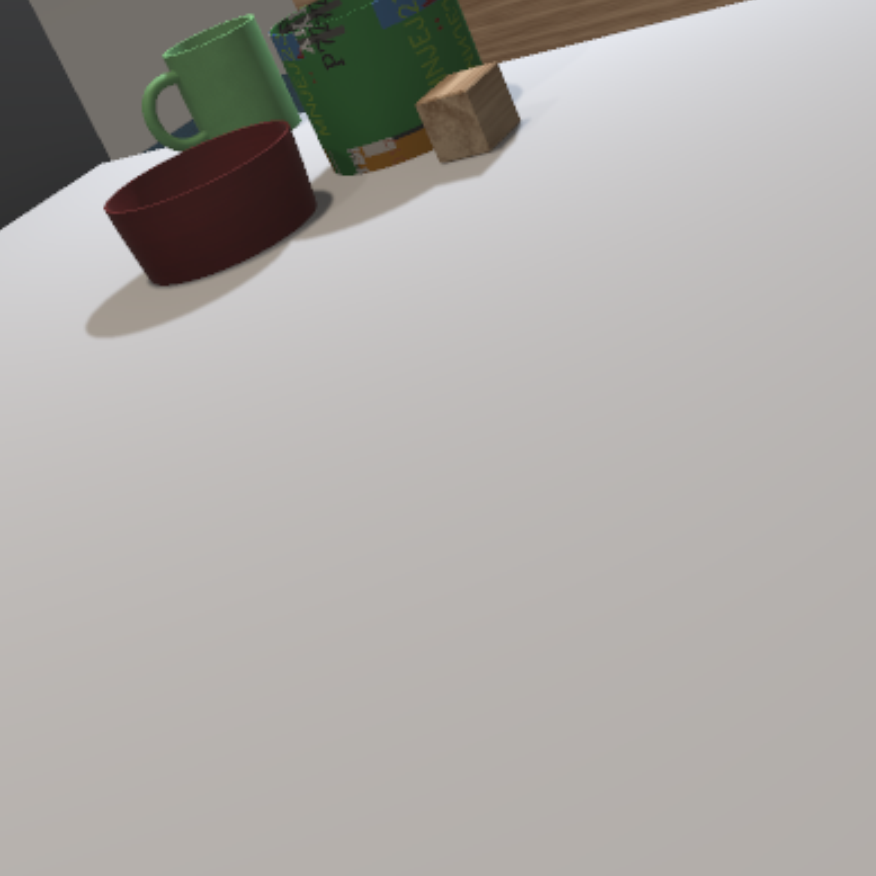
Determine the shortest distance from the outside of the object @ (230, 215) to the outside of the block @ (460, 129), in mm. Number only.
77
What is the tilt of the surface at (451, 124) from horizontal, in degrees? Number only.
90
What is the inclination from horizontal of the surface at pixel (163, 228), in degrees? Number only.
85
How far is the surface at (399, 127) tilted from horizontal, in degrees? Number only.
89
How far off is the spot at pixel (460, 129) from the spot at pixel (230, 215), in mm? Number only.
139
